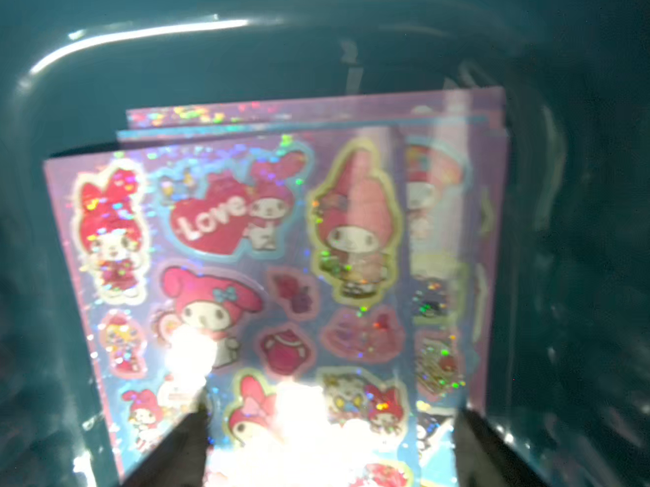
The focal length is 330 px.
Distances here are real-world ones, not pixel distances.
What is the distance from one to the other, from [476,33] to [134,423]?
0.418 feet

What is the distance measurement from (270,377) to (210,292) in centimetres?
2.6

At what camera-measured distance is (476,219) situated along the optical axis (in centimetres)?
8.2

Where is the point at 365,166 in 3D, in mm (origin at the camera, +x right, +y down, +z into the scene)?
(9, -16, 76)

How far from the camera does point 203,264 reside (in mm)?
81

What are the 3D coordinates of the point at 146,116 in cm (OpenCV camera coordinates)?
(-4.1, -2.7, 7.6)

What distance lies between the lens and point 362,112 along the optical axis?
7.7cm

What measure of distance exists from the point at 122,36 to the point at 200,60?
0.057 ft

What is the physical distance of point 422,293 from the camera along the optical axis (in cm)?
8.4

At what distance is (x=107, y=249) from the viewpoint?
8.1cm

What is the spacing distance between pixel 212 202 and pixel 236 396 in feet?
0.161

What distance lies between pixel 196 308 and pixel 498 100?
0.087 meters

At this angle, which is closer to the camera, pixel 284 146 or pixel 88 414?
pixel 284 146

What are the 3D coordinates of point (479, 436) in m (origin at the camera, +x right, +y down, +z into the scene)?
(0.038, 0.045, 0.084)

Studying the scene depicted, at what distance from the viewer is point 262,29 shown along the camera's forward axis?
74 millimetres

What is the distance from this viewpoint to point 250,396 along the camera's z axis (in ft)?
0.295

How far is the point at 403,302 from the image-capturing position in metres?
0.085

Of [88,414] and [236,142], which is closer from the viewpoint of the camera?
[236,142]

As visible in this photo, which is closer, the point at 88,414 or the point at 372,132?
the point at 372,132

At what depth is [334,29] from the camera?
0.242 ft

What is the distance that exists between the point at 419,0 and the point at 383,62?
1.3 cm
